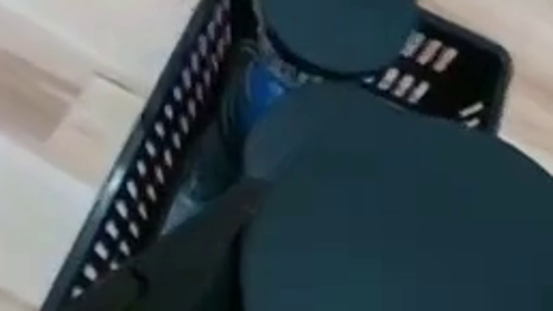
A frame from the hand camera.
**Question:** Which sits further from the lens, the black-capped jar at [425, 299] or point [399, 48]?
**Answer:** Of point [399, 48] and the black-capped jar at [425, 299], the one sitting further away is point [399, 48].

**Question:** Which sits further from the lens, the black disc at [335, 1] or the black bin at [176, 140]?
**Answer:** Of the black bin at [176, 140] and the black disc at [335, 1], the one sitting further away is the black bin.

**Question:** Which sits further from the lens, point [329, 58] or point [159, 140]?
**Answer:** Of point [159, 140] and point [329, 58], the one sitting further away is point [159, 140].

